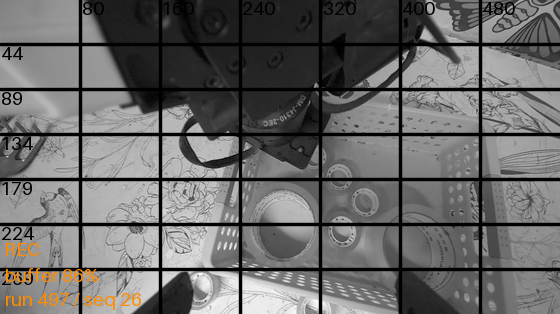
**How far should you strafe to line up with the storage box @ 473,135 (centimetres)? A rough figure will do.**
22 cm right

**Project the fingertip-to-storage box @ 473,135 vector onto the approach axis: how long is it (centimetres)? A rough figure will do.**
roughly 19 cm

